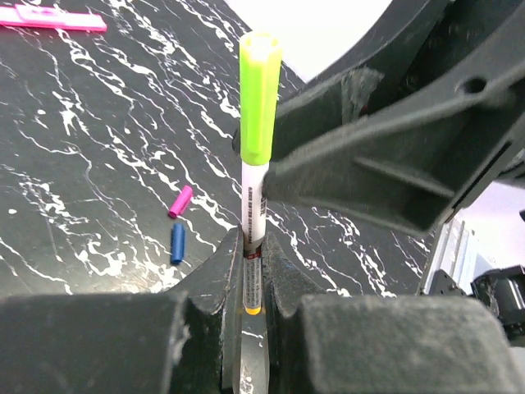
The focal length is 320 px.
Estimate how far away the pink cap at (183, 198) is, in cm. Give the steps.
Real span ≈ 4.3 cm
Edge pixels: (172, 218), (190, 187)
Apparent span = sqrt((190 - 172)^2 + (218 - 187)^2) = 36 px
Depth = focal length * real span / apparent span = 320 * 4.3 / 36 = 38.2 cm
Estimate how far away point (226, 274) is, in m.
0.095
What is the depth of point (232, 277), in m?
0.099
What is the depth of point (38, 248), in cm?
28.4
